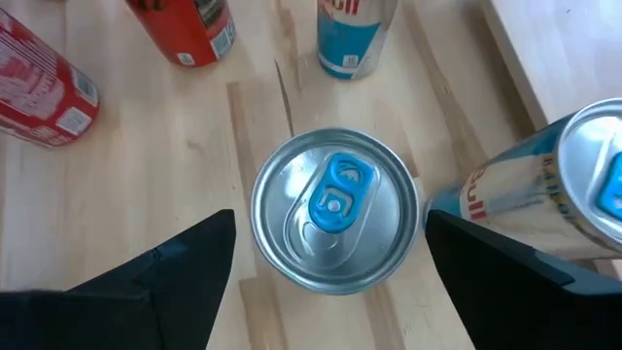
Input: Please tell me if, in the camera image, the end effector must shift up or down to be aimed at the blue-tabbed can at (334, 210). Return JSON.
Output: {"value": "up"}
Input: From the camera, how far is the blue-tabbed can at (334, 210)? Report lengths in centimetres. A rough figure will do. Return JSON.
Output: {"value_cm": 9}
